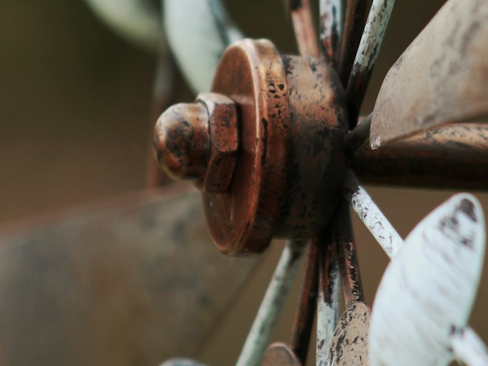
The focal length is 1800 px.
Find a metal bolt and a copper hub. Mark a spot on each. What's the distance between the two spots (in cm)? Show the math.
Metal bolt: at (199, 142), depth ~ 35.3 cm
Copper hub: at (261, 145), depth ~ 34.5 cm
Gap across the image ~ 1.2 cm
Depth gap = 35.3 - 34.5 = 0.8 cm
Straight-line distance = sqrt(gap across the image**2 + depth gap**2) = sqrt(1.2**2 + 0.8**2) = 1.4 cm
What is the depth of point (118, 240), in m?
0.48
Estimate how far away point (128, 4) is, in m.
0.48
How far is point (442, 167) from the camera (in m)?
0.37
